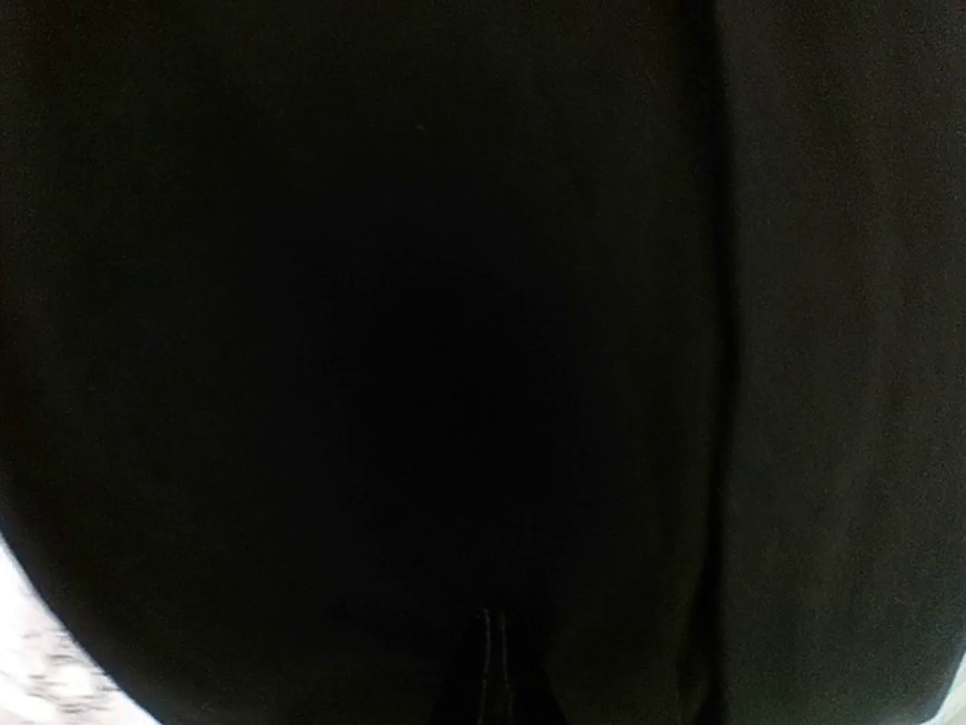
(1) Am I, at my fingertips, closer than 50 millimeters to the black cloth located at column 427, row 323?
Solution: no
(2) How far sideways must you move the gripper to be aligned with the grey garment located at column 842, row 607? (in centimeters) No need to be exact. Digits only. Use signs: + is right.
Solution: 10
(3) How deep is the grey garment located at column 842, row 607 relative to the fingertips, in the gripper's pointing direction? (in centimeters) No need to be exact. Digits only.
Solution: 1
